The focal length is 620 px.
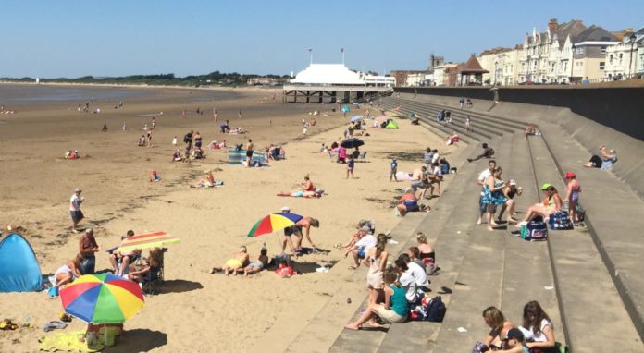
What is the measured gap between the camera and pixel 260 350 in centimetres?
767

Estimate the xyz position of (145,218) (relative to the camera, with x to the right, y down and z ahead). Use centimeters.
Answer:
(-428, 102, 1509)

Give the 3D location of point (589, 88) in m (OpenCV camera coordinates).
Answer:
(9.41, -3.10, 21.80)

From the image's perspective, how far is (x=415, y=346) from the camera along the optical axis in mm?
6785

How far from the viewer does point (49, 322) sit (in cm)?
864

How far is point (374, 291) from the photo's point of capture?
7.84 meters

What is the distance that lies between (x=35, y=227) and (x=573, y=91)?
67.6 feet

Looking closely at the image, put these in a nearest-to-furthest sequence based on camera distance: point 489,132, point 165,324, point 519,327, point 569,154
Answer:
point 519,327
point 165,324
point 569,154
point 489,132

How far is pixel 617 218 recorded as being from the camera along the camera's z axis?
10156 millimetres

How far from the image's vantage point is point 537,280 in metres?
8.39

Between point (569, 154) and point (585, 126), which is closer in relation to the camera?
point (569, 154)

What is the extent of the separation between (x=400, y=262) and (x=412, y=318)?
0.94m

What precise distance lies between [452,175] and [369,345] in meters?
14.2

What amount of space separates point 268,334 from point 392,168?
42.9ft

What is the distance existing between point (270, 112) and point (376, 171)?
43682mm

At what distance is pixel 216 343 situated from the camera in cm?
812

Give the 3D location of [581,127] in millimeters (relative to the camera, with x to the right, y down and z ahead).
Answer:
(9440, -1767, 22578)

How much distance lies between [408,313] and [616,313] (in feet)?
7.61

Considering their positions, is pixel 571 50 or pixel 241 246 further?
pixel 571 50

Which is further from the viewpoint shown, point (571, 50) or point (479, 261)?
point (571, 50)

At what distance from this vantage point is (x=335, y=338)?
24.5 feet

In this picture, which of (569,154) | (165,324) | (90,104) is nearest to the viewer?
(165,324)

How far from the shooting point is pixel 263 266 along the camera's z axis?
11.2m
